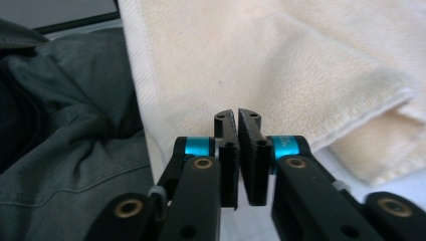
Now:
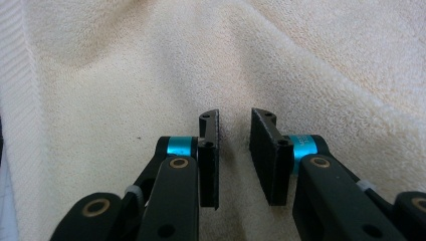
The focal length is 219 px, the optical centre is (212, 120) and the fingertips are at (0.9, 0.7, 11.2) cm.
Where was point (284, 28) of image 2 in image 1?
[316, 28]
